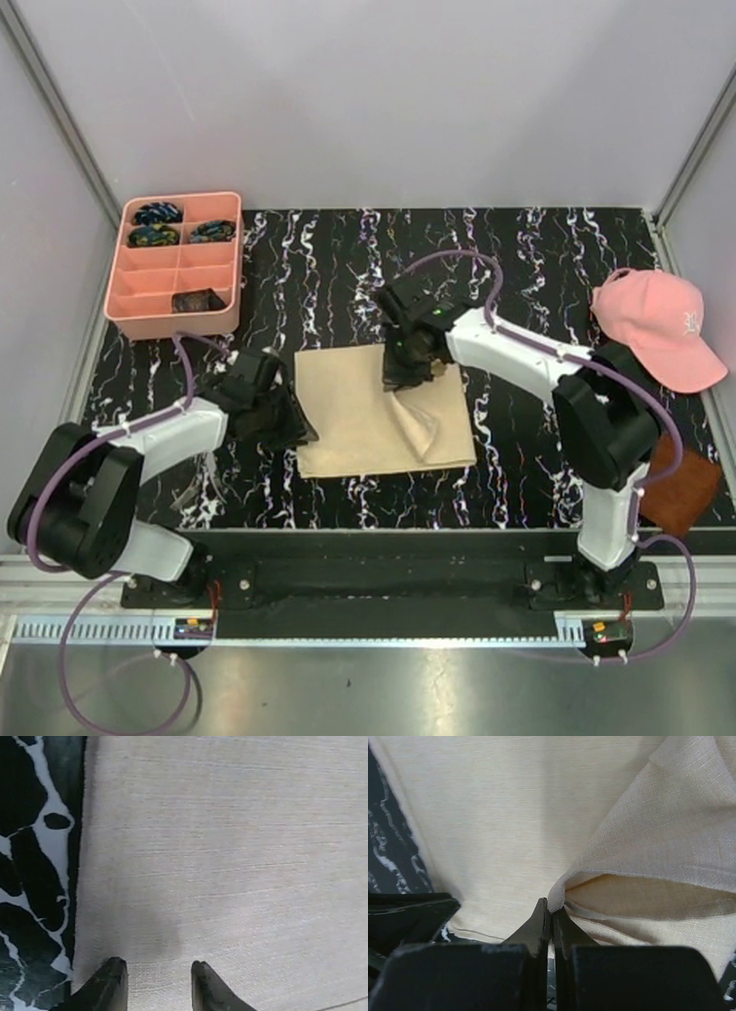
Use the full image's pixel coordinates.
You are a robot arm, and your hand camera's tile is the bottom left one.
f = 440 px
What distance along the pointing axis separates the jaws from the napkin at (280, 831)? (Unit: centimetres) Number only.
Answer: 4.3
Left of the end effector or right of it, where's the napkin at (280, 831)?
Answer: right
